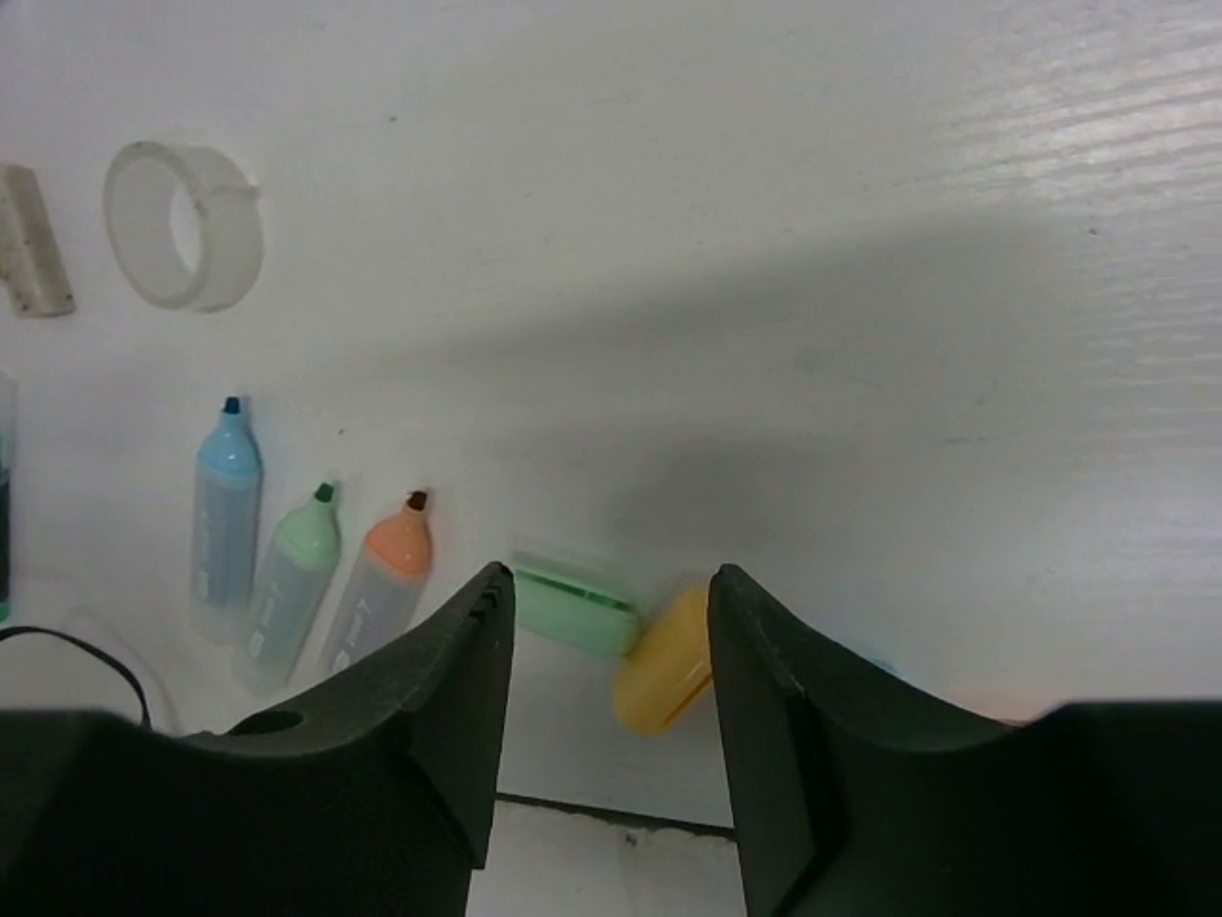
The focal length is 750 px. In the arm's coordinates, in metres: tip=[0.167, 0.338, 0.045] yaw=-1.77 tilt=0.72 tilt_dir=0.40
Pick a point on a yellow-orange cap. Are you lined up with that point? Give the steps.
Yellow-orange cap: pixel (669, 669)
Going straight down, the gripper lands at: (708, 500)
Error right in the picture ≈ -0.005 m
Error up in the picture ≈ -0.044 m
Picture right, in the arm's axes = (cos(yaw), sin(yaw)) = (cos(-1.77), sin(-1.77)) = (-0.198, -0.980)
Picture up, in the arm's axes = (-sin(yaw), cos(yaw)) = (0.980, -0.198)
Move = error right × picture right + error up × picture up = -0.005 × (-0.198, -0.980) + (-0.044) × (0.980, -0.198) = (-0.042, 0.014) m
Goal = tip + move = (0.167, 0.338) + (-0.042, 0.014) = (0.125, 0.352) m
Length of the move = √((-0.042)² + 0.014²) = 0.044 m
Lined up (within 0.02 m)? 0.044 ≥ 0.02, so no
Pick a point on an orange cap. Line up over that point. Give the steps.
Orange cap: pixel (401, 543)
Going straight down, the gripper lands at: (708, 500)
Error right in the picture ≈ -0.098 m
Error up in the picture ≈ -0.025 m
Picture right, in the arm's axes = (cos(yaw), sin(yaw)) = (cos(-1.77), sin(-1.77)) = (-0.198, -0.980)
Picture up, in the arm's axes = (-sin(yaw), cos(yaw)) = (0.980, -0.198)
Move = error right × picture right + error up × picture up = -0.098 × (-0.198, -0.980) + (-0.025) × (0.980, -0.198) = (-0.005, 0.101) m
Goal = tip + move = (0.167, 0.338) + (-0.005, 0.101) = (0.162, 0.439) m
Length of the move = √((-0.005)² + 0.101²) = 0.101 m
Lined up before the move (within 0.02 m)? 0.101 ≥ 0.02, so no
